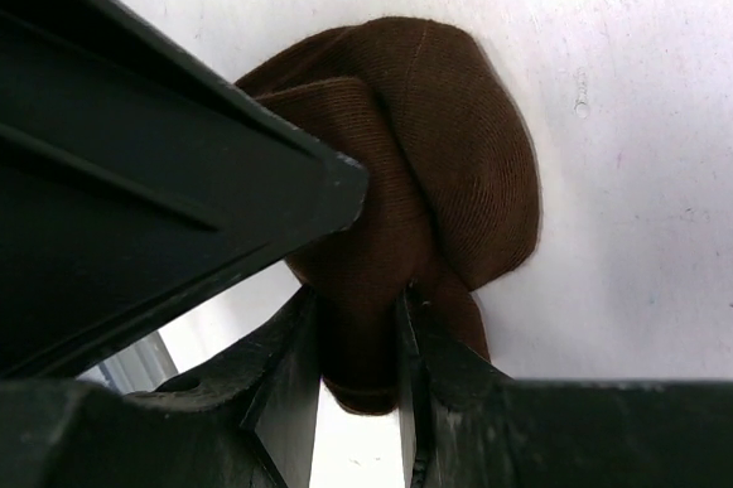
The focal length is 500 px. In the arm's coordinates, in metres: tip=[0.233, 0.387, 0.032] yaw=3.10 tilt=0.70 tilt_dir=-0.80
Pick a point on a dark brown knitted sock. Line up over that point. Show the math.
Dark brown knitted sock: pixel (401, 92)
Going straight down, the gripper lands at: (394, 262)
Offset right in the picture ≈ 0.014 m
Offset up in the picture ≈ 0.059 m
Picture right, in the arm's axes = (cos(yaw), sin(yaw)) = (cos(3.10), sin(3.10)) = (-0.999, 0.042)
Picture up, in the arm's axes = (-sin(yaw), cos(yaw)) = (-0.042, -0.999)
Move = offset right × picture right + offset up × picture up = 0.014 × (-0.999, 0.042) + 0.059 × (-0.042, -0.999) = (-0.016, -0.058) m
Goal = tip + move = (0.233, 0.387) + (-0.016, -0.058) = (0.217, 0.329) m
Distance to move = √((-0.016)² + (-0.058)²) = 0.060 m
Lined up already (within 0.02 m)? 0.060 ≥ 0.02, so no
